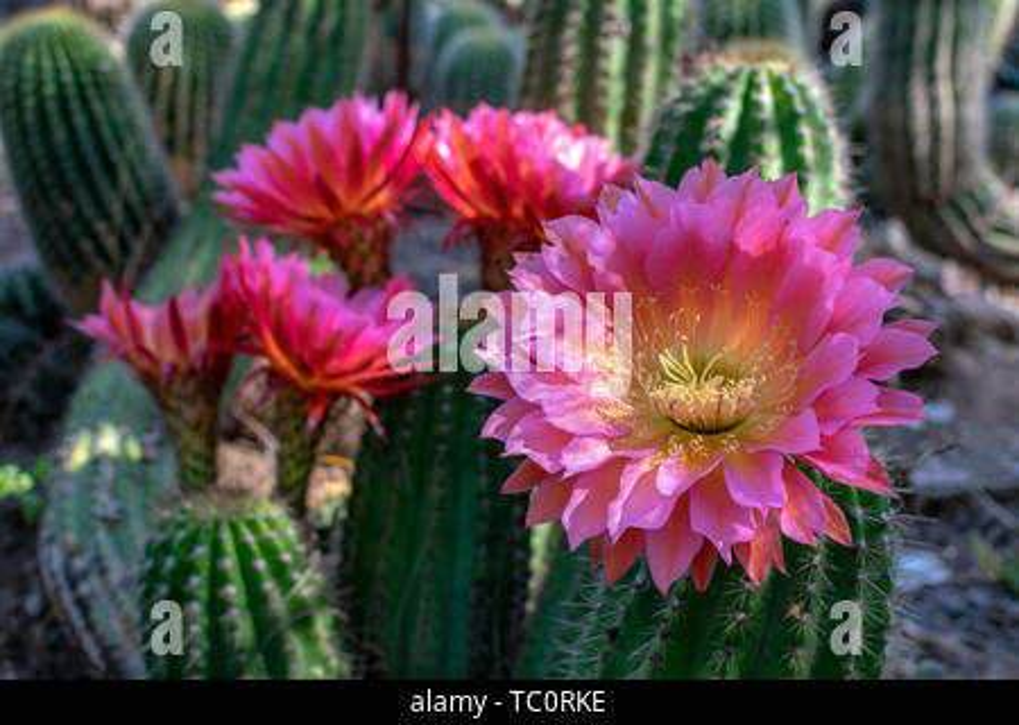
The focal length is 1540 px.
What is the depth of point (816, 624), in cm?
44.4
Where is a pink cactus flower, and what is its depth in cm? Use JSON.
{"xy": [705, 374], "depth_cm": 43.3}
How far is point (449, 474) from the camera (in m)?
0.546
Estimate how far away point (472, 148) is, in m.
0.520
